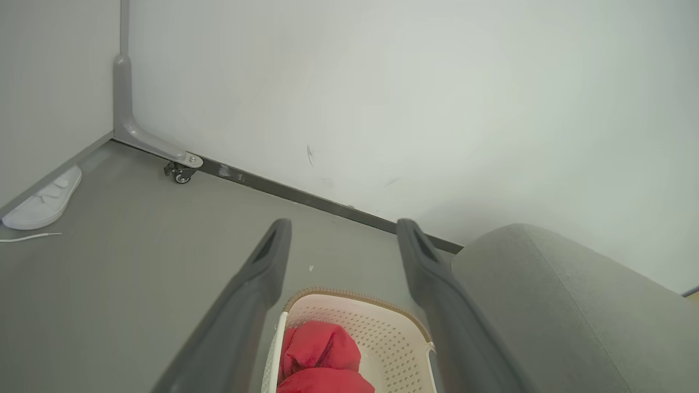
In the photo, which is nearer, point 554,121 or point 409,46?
point 409,46

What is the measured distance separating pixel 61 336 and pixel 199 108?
1.655 feet

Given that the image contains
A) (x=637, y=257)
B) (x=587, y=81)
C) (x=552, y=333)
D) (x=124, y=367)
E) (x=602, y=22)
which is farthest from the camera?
(x=637, y=257)

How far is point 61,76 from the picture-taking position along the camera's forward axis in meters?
0.401

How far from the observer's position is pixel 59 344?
0.361 meters

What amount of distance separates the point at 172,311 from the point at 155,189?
1.026 ft

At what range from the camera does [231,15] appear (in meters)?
0.527

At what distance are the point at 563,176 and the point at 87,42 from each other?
1188 millimetres

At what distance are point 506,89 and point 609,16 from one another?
0.801 ft

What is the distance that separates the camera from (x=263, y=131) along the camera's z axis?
0.687 metres

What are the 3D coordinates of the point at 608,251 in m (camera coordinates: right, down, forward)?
(1.073, 0.253, 1.050)

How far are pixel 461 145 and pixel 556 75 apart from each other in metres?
0.265

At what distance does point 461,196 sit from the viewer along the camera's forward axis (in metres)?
0.846

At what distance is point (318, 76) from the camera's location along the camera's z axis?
60.9cm

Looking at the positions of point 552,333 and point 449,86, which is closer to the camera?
point 552,333

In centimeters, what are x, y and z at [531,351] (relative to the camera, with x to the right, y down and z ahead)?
(34.1, 30.1, 47.8)

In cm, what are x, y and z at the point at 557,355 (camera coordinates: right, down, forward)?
(36.3, 28.8, 44.2)

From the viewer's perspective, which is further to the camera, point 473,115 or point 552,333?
point 473,115

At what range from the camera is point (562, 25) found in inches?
21.22

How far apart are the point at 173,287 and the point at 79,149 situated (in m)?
0.337

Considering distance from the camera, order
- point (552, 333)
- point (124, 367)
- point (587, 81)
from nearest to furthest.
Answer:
point (124, 367) < point (552, 333) < point (587, 81)

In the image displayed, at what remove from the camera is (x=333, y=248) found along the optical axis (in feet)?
2.486

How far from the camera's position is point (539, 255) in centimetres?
56.0
